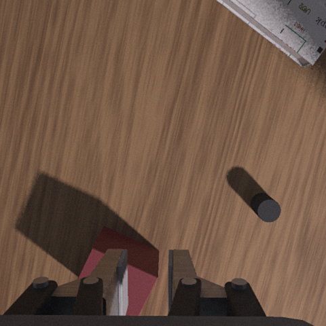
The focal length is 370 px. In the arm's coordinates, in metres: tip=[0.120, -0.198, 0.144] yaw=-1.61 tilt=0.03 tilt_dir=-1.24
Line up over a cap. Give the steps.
Cap: at (266, 207)
Going straight down, the gripper lands at: (156, 194)
Error right in the image ≈ 0.081 m
Error up in the image ≈ -0.005 m
Image right, in the arm's axes = (cos(yaw), sin(yaw)) = (cos(-1.61), sin(-1.61)) = (-0.039, -0.999)
Image up, in the arm's axes = (-sin(yaw), cos(yaw)) = (0.999, -0.039)
Move = error right × image right + error up × image up = 0.081 × (-0.039, -0.999) + (-0.005) × (0.999, -0.039) = (-0.008, -0.081) m
New position = tip + move = (0.120, -0.198) + (-0.008, -0.081) = (0.112, -0.279) m
Length of the move = √((-0.008)² + (-0.081)²) = 0.081 m
Lined up already (within 0.02 m)? 0.081 ≥ 0.02, so no
